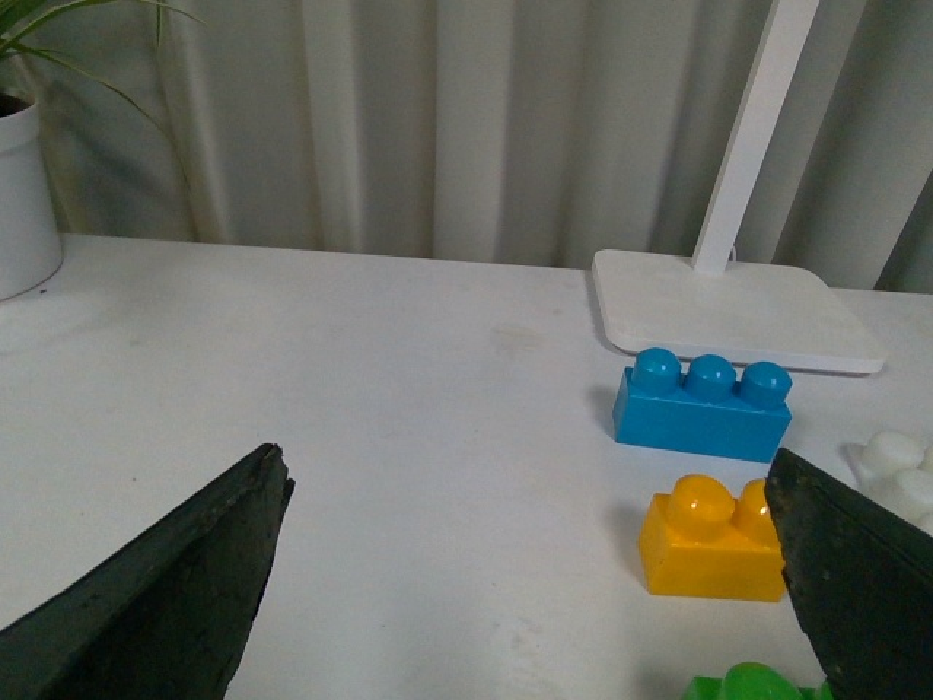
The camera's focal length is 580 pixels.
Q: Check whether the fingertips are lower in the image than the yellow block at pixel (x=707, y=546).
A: No.
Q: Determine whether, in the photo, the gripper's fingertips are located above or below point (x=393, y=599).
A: Above.
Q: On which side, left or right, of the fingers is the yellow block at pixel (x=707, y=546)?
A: Right.
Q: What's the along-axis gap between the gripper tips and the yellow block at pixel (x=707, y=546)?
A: 3.9in.
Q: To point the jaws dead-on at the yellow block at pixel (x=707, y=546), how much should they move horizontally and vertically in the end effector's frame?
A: Right by 3.8in, then down by 5.2in.
